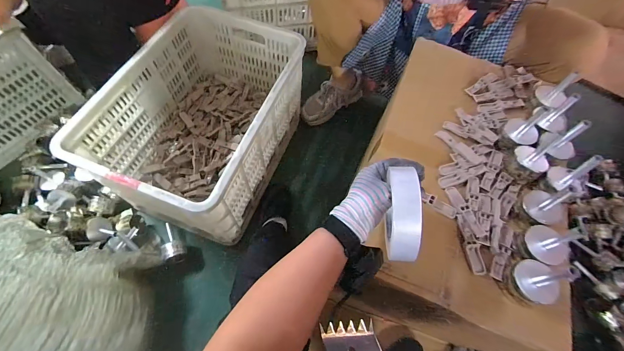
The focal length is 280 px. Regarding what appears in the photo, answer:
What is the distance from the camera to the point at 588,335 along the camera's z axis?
0.701m

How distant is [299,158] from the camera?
0.996 meters

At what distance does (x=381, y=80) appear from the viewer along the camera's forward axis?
3.300ft

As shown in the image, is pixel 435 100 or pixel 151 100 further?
pixel 151 100

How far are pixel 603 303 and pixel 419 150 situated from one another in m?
0.670

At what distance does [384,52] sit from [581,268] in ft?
2.724

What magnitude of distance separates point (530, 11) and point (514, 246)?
58.7 cm

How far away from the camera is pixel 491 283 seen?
44.4 centimetres

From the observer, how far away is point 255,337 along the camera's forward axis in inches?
10.89

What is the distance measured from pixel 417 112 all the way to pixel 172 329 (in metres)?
0.742

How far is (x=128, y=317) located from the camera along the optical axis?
0.623 meters

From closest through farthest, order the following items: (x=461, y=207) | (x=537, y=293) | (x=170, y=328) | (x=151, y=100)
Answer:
(x=537, y=293)
(x=461, y=207)
(x=170, y=328)
(x=151, y=100)

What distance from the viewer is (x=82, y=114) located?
1.962 feet

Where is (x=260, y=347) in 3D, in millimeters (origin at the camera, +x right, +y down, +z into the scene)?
(-50, 169, 277)

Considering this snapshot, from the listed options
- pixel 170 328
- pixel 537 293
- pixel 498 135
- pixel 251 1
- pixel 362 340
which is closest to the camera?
pixel 362 340

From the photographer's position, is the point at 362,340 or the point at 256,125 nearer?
the point at 362,340

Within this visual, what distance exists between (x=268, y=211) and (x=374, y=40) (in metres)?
0.611

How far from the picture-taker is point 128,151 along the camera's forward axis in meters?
0.756

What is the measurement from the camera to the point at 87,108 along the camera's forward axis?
602 mm

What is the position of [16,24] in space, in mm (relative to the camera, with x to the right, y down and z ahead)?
(-772, -394, 737)

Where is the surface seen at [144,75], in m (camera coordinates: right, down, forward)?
(-0.427, -0.255, 0.719)

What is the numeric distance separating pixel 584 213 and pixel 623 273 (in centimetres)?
18.5

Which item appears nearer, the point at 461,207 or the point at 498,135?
the point at 461,207
